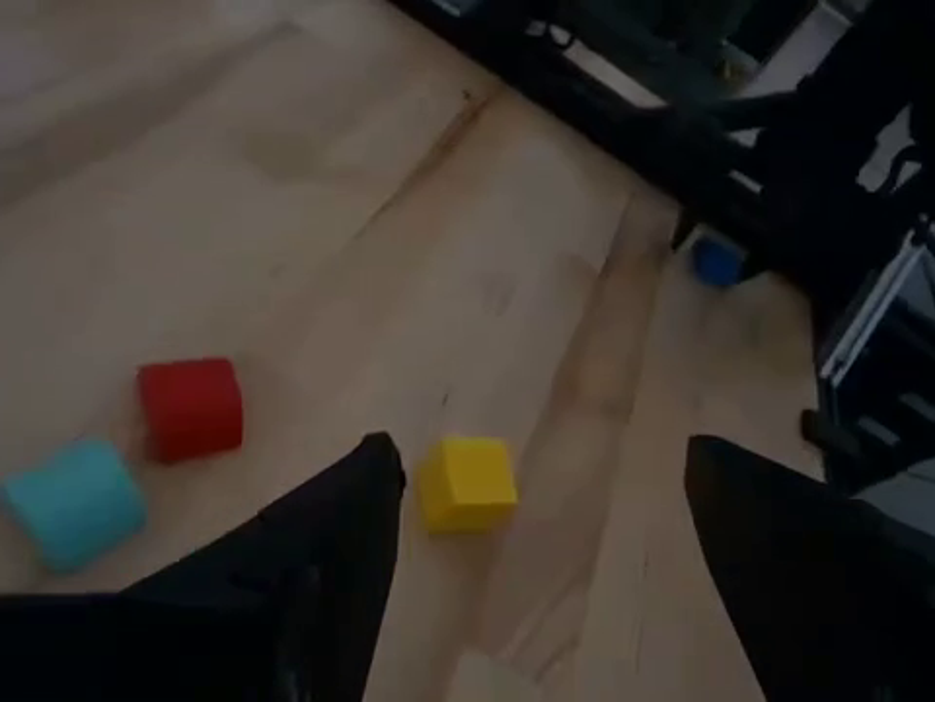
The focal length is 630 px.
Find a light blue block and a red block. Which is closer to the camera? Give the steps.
Light blue block: at (73, 500), depth ≈ 19.4 cm
Red block: at (189, 389), depth ≈ 22.9 cm
Compare the depths: 19.4 < 22.9
Answer: light blue block
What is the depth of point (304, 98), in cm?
39.6
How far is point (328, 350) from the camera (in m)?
0.294
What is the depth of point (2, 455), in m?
0.207
